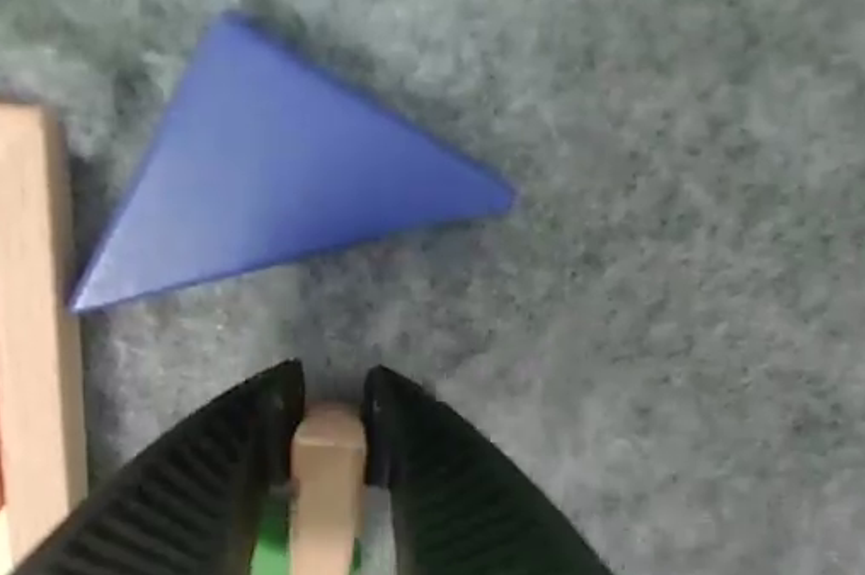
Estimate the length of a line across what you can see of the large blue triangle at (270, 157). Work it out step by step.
Real size ≈ 3.6 cm
Endpoints: (237, 16), (294, 259)
Apparent size = √((294 − 237)² + (259 − 16)²) = 250 px
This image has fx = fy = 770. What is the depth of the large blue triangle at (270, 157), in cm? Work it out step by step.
Depth = focal length × real size ÷ apparent size = 770 × 3.6 ÷ 250 = 11.1 cm
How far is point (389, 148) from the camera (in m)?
0.111
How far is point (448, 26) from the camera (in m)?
0.109
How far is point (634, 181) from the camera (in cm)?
11.6
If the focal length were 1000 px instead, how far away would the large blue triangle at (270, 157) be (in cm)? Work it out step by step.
Depth = focal length × real size ÷ apparent size = 1000 × 3.6 ÷ 250 = 14.4 cm
